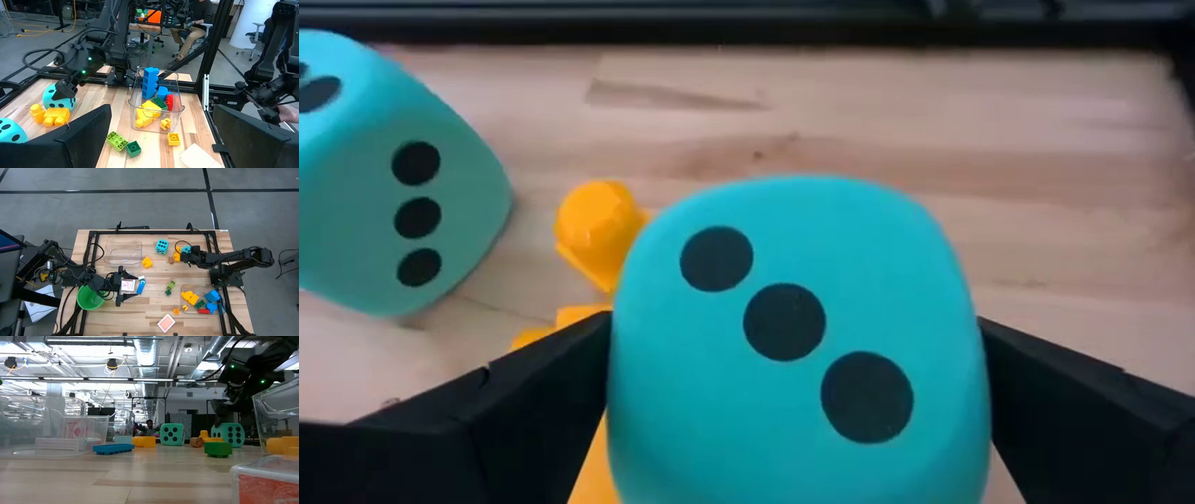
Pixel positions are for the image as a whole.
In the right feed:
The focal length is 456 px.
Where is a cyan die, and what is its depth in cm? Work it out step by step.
Position in the image: (796, 356)
Edge pixels: (613, 341), (981, 341)
Size in pixels = 981 − 613 = 368 px
Real size ≈ 7.4 cm
Distance = focal length × real size ÷ size in pixels = 456 × 7.4 ÷ 368 = 9.2 cm
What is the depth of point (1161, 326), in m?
0.17
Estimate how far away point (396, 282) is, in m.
0.17
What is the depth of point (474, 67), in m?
0.28
